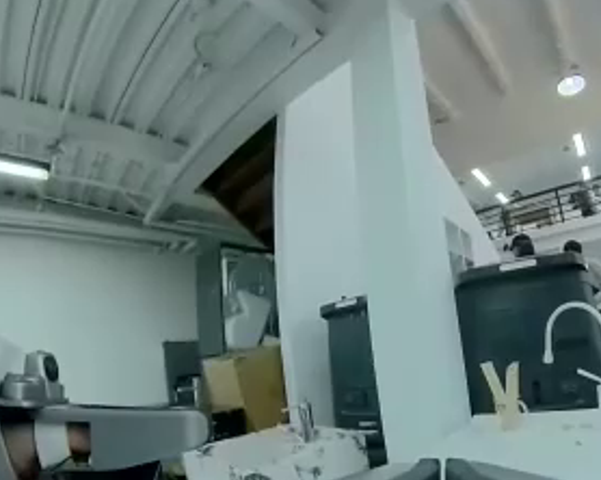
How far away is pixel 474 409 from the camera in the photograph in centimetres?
94.3

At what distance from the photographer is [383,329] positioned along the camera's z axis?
988 mm

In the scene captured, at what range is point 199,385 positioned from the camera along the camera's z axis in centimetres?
203.2

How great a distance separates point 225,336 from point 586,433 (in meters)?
2.359

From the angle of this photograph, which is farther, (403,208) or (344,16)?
(344,16)

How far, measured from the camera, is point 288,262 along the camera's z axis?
6.155 ft

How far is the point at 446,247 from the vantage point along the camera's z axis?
110.2cm

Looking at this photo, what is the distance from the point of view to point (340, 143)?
7.489 ft

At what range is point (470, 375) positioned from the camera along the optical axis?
3.225ft

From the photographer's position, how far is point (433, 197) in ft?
3.723

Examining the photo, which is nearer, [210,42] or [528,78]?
[210,42]

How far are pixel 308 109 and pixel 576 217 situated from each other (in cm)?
486.4

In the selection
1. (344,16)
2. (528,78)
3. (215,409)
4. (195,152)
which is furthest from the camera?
(528,78)

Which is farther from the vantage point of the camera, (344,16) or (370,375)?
(344,16)

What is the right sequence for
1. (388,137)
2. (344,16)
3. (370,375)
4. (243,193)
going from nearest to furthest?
(388,137) → (370,375) → (344,16) → (243,193)

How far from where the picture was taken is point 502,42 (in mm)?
4436

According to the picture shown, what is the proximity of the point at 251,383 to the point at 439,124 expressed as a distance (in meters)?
6.072

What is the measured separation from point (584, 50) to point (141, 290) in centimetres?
744.4

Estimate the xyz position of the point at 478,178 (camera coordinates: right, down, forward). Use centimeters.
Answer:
(338.8, -135.5, 583.2)

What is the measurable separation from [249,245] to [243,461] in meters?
1.901

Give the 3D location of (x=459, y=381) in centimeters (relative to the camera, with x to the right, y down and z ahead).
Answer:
(50.4, 47.4, 92.7)

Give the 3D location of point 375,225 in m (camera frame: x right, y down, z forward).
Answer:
(0.242, -0.051, 1.089)

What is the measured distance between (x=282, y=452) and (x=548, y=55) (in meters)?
6.607
